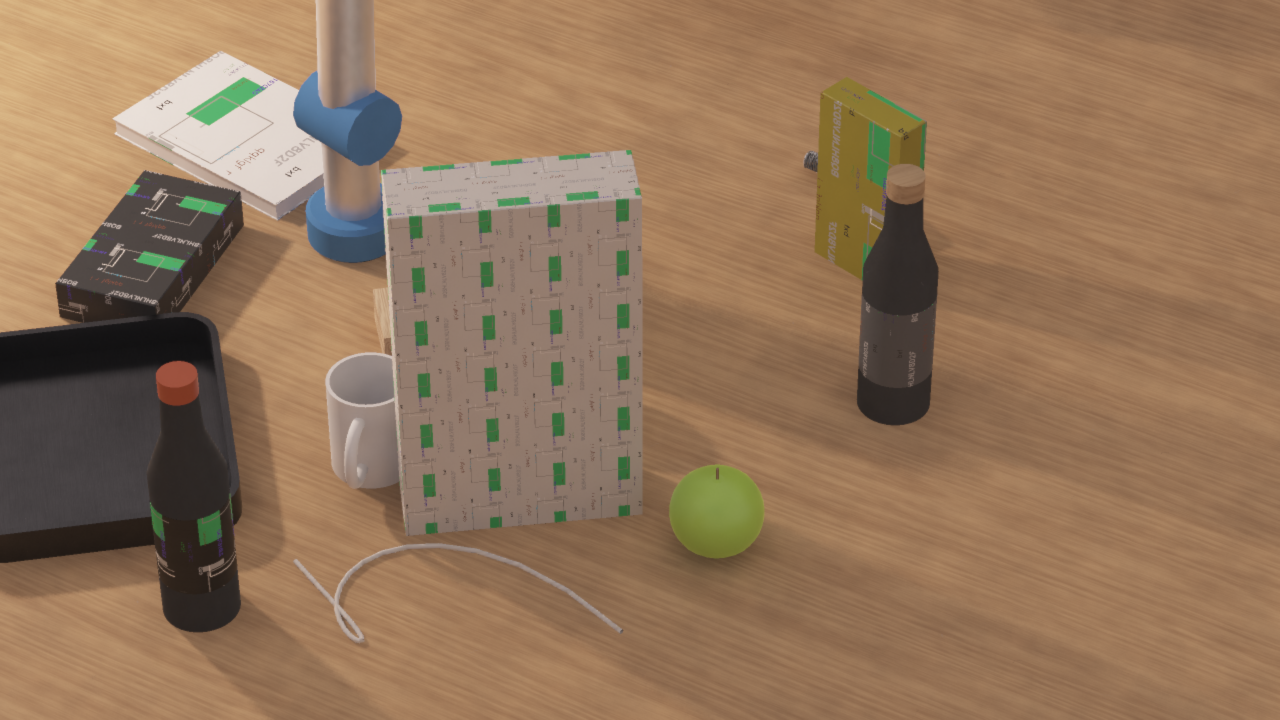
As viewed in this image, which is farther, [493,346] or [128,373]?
[128,373]

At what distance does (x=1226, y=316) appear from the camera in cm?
301.4

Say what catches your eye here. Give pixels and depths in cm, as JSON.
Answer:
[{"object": "bottle", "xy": [898, 308], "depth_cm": 282.8}, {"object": "mug", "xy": [363, 420], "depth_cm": 280.1}]

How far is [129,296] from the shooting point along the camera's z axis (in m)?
2.975

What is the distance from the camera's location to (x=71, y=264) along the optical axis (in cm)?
300.9

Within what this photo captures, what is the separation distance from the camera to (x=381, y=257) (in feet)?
10.098

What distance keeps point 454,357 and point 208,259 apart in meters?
0.433

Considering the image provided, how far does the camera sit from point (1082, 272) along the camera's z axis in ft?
10.040

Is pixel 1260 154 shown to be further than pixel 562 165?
Yes

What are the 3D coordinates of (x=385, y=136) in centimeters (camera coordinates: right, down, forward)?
(-21.5, -18.8, 301.3)

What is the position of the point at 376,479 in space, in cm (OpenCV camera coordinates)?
(-21.0, 9.5, 284.2)

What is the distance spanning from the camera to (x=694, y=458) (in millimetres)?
2875

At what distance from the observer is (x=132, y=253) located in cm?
302.0

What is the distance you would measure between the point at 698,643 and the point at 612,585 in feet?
0.301

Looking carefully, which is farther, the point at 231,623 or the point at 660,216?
the point at 660,216

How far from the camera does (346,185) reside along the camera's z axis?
303.6 cm

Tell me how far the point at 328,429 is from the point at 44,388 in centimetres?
24.2

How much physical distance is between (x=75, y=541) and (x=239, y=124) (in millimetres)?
553
